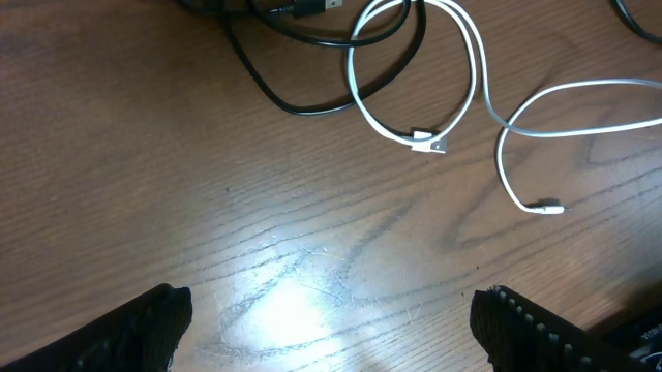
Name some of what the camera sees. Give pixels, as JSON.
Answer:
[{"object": "black cable", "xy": [301, 111]}, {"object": "white cable", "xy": [473, 83]}]

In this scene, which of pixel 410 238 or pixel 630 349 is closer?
pixel 410 238

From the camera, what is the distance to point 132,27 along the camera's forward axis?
0.20 m

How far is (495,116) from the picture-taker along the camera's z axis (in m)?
0.26

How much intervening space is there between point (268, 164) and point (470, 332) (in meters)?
0.22

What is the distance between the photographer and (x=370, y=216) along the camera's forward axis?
0.25 m

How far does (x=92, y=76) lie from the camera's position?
19.6cm

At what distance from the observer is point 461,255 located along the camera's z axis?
0.894 feet

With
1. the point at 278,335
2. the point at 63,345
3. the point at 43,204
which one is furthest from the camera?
the point at 278,335

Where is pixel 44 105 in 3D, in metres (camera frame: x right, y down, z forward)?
(-0.167, -0.047, 0.192)

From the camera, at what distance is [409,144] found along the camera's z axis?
24.2cm

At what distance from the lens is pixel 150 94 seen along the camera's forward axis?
8.03 inches

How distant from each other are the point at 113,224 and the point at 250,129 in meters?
0.10

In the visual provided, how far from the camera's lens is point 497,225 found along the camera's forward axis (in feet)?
0.91

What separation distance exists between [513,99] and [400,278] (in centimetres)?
16.6

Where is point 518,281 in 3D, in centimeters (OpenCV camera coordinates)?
(16.1, 8.3, 29.0)

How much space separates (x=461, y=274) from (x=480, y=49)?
177mm
